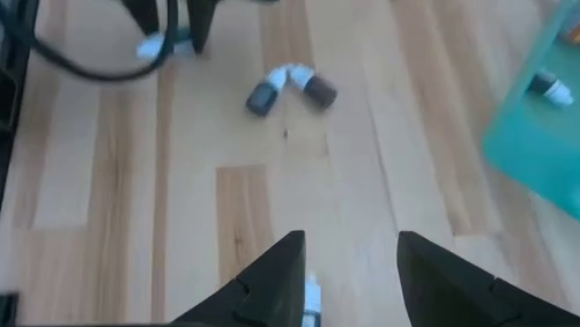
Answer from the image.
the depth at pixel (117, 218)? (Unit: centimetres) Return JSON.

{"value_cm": 26.8}

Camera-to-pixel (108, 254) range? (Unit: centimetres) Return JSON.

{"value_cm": 25.8}

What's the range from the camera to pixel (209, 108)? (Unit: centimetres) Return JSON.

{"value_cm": 31.3}

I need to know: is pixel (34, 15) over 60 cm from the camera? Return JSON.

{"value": false}

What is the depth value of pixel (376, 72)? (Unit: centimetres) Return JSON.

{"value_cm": 34.4}

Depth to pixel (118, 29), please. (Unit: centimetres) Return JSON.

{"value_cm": 33.8}

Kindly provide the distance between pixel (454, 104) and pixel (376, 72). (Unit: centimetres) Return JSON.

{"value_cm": 7.8}

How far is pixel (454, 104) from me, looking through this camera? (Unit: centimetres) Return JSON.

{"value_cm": 33.7}

